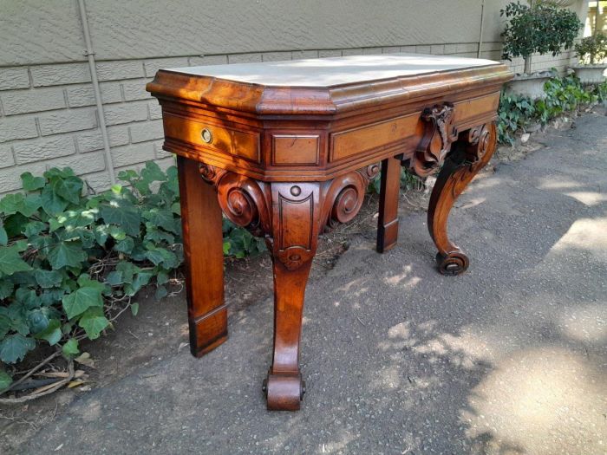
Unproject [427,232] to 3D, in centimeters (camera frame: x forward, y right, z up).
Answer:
(283, 71, -3)

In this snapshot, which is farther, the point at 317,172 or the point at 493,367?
the point at 493,367

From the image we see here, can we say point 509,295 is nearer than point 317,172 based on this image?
No

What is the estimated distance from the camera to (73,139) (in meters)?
2.29

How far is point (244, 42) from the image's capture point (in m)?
2.81

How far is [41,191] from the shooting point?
7.10ft

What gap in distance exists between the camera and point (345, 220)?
1.41m

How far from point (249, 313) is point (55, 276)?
742mm

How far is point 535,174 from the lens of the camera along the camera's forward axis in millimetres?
3930

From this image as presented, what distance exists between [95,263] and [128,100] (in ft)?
2.99

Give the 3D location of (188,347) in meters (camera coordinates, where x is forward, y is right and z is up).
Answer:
(1.85, -0.43, -0.45)

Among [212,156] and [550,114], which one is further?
[550,114]

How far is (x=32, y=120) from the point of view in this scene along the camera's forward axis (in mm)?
2145

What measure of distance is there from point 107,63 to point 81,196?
635 millimetres

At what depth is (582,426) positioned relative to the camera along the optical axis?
1498mm

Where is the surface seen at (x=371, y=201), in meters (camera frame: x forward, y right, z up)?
(3.28, 0.45, 0.17)

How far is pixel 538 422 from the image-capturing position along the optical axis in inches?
59.5

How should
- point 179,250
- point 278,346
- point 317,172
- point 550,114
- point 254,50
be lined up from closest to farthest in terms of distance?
point 317,172
point 278,346
point 179,250
point 254,50
point 550,114

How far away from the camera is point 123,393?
1.62 m

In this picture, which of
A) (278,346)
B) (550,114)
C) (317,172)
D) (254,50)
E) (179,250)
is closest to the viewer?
(317,172)

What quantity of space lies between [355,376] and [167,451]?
2.13 ft

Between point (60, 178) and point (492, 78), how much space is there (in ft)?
5.86

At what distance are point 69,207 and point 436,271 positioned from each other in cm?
168
